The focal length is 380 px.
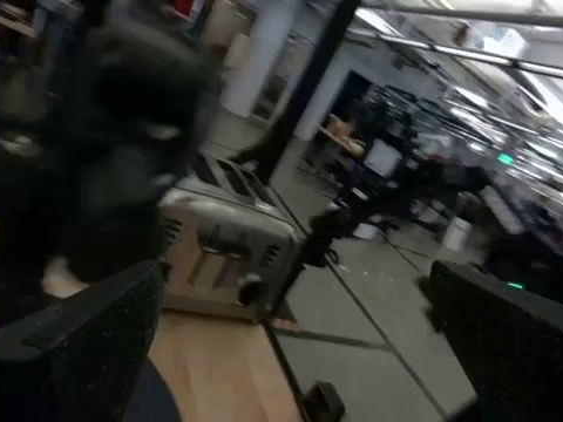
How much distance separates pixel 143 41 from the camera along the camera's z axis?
0.773 ft

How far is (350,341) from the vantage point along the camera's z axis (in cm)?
246.4

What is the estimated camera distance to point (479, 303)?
0.09 m

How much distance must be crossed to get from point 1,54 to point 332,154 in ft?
12.11

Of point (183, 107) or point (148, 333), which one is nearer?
point (148, 333)

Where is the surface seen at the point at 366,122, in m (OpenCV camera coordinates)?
(1.007, -1.052, 4.550)

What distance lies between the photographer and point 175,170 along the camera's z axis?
0.26 meters

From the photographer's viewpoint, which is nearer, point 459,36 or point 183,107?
point 183,107

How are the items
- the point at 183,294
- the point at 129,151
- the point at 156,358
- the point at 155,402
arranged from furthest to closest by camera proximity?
the point at 183,294 > the point at 156,358 > the point at 155,402 > the point at 129,151

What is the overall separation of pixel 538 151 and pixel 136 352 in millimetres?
5827

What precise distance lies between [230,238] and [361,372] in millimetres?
2009

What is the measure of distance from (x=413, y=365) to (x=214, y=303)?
2418mm

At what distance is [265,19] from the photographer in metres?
4.77

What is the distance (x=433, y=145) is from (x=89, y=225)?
5462 mm

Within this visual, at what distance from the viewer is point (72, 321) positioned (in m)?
0.07

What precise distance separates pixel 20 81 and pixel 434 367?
3.88 meters

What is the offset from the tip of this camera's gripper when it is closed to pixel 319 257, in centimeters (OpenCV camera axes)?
(8.9, 9.7, 85.6)

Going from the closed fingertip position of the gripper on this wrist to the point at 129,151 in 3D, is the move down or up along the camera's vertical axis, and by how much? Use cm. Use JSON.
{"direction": "up", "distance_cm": 5.9}

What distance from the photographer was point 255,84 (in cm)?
503.0

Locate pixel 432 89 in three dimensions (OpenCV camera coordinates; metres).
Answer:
(1.987, -1.603, 5.064)

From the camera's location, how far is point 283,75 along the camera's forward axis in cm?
506.9

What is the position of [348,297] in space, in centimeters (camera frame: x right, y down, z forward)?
(53.4, 68.6, 303.0)

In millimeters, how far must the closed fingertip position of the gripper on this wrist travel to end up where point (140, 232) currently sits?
155

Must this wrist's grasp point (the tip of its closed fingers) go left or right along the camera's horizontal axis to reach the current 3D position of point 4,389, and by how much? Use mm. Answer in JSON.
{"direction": "left", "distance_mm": 44}

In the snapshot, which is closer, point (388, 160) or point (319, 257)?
point (319, 257)

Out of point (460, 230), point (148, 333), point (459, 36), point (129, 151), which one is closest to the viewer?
point (148, 333)

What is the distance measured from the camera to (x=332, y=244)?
0.96 meters
